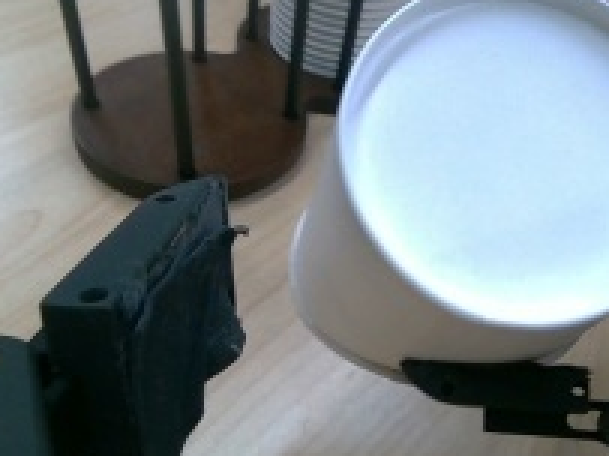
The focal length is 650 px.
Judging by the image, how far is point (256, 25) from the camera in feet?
1.181

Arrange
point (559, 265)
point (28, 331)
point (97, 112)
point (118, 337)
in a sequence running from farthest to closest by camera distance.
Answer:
1. point (97, 112)
2. point (28, 331)
3. point (559, 265)
4. point (118, 337)

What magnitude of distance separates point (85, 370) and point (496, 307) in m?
0.055

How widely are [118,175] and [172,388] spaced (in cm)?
21.0

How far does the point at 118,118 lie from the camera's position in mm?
305

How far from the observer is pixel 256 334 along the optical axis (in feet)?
0.806

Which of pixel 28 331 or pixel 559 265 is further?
pixel 28 331

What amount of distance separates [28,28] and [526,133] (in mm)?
344

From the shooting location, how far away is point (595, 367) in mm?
247

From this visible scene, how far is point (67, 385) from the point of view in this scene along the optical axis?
0.242 feet

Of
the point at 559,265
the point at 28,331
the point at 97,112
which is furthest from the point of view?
the point at 97,112

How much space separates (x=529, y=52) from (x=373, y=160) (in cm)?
3.1

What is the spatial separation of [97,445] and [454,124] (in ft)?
0.214

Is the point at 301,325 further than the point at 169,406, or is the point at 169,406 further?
the point at 301,325

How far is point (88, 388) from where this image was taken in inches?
2.95

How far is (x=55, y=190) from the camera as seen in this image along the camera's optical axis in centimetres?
28.9

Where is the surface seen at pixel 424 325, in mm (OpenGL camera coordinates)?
(20, -16, -107)

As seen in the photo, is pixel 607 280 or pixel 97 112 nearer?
pixel 607 280

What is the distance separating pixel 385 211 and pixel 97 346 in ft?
0.146

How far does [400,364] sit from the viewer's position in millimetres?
136

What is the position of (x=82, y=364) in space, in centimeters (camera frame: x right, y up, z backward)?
(-2.3, -1.5, -7.4)

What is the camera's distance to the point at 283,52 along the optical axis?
1.150 ft

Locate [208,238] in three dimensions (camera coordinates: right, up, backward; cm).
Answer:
(-1.3, -0.1, -9.7)
